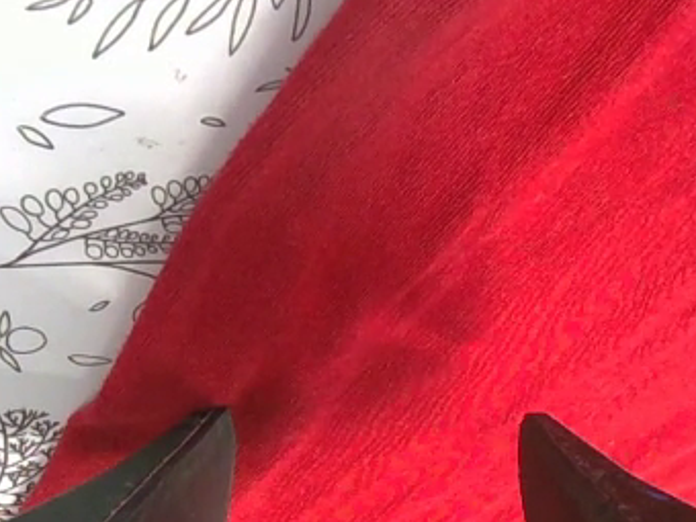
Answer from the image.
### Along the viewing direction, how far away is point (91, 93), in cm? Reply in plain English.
Measured from the camera, point (91, 93) is 9.9 cm away.

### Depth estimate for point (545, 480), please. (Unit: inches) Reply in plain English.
Looking through the camera, point (545, 480) is about 4.7 in away.

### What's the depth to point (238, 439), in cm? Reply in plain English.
The z-distance from the camera to point (238, 439) is 15.4 cm.

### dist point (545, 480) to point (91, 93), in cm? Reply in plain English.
Straight-line distance, point (545, 480) to point (91, 93): 8.4 cm.

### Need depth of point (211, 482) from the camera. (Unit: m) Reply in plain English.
From where the picture was taken, point (211, 482) is about 0.133 m away.

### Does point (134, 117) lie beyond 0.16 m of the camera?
Nope

